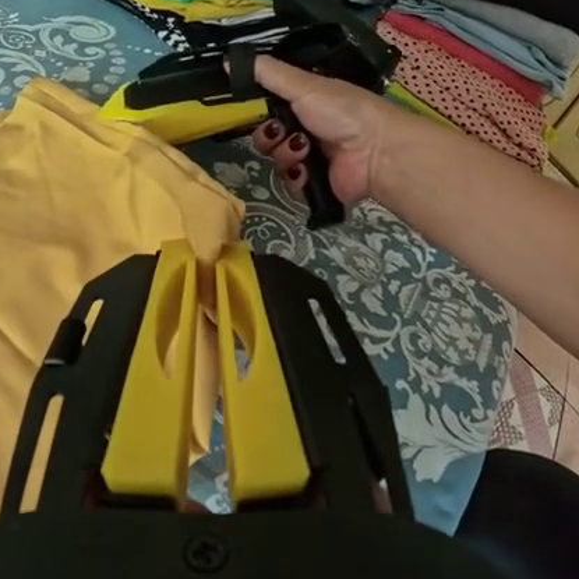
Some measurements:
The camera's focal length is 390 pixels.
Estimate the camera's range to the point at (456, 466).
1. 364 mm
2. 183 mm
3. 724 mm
1.
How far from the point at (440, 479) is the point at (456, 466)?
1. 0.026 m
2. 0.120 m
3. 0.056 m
1.
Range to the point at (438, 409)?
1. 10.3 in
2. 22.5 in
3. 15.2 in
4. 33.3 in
3.
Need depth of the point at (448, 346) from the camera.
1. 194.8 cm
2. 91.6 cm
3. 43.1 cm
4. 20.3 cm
3.
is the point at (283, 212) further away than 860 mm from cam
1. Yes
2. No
2.
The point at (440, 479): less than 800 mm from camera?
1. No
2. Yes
2.
